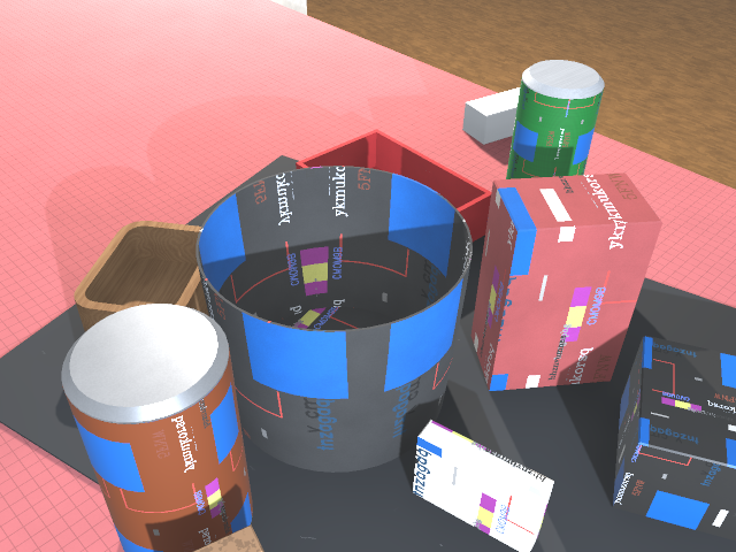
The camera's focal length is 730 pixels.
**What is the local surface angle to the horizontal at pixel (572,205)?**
0°

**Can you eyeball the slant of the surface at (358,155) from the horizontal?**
90°

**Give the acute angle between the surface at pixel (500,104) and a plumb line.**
90°

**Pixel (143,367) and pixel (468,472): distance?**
16.0 centimeters

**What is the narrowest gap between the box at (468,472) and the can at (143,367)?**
8.3 centimeters

